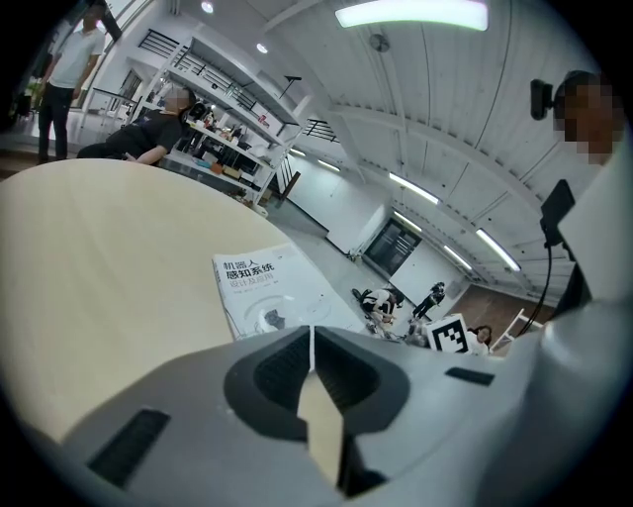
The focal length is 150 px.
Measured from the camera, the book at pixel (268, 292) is 0.3 metres away.
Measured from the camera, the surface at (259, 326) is 0.2 metres away.
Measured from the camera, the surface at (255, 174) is 2.4 metres away.
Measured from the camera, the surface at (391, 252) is 5.3 metres away.
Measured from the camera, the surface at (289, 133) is 2.1 metres away.
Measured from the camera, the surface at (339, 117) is 2.5 metres away.
